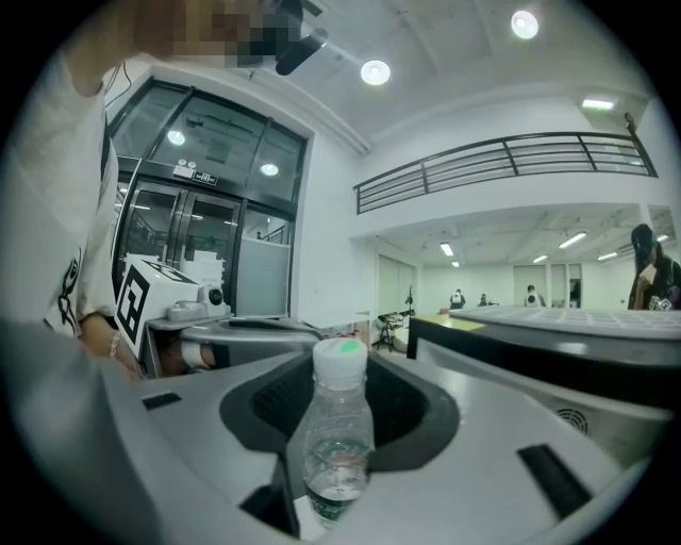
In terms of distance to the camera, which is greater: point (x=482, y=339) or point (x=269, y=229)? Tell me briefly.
Point (x=269, y=229) is further.
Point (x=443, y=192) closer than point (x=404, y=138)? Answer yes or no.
Yes
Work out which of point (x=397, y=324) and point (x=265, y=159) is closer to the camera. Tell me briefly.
I'd say point (x=265, y=159).
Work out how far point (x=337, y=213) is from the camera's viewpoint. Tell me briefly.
Close to 3.24 m.
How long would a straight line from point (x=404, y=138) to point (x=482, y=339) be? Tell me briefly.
Just about 4.35 m.
